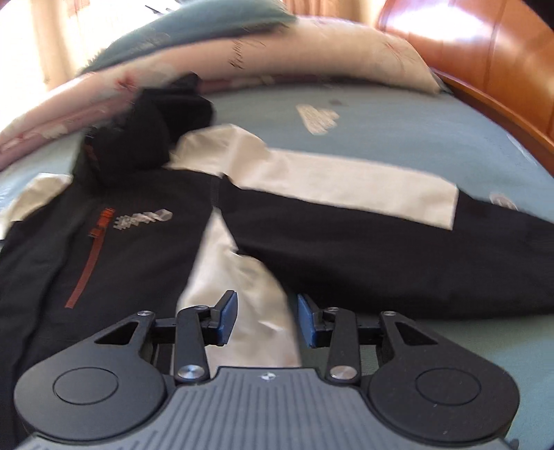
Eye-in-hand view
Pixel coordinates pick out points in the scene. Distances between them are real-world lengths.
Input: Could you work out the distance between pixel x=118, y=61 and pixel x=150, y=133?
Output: 593 mm.
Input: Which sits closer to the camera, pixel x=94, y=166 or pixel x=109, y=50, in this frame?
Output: Pixel x=94, y=166.
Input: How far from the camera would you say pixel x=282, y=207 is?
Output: 229 mm.
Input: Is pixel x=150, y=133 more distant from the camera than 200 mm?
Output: Yes.
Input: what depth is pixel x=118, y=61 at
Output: 576 mm.
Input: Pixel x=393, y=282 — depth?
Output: 156 mm.
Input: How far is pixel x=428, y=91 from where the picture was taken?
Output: 554 mm.
